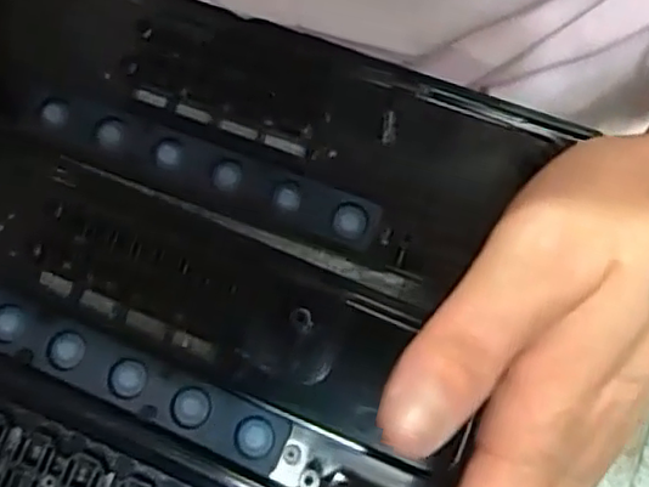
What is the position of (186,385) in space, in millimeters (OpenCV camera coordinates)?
(-44, 44, 239)

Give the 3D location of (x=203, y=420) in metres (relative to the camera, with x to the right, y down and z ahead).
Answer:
(-0.038, 0.054, 0.236)

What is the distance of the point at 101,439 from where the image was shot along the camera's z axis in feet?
0.768

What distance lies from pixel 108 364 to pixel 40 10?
13.1 centimetres

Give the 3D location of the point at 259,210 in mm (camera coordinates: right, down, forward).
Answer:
(-22, -11, 253)

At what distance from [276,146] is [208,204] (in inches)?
1.21

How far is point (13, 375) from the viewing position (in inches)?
9.42

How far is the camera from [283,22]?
0.799 ft

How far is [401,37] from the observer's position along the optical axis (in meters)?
0.240

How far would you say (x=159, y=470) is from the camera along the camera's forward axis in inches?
9.12

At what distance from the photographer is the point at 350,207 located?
0.819ft

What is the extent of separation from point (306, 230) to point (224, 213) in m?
0.029

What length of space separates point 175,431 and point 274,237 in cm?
6.8

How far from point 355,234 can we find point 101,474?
0.107 meters

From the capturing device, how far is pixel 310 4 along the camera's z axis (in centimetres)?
23.4

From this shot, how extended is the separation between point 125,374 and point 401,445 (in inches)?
4.50

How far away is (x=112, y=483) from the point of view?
0.229 metres

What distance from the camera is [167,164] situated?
0.839ft
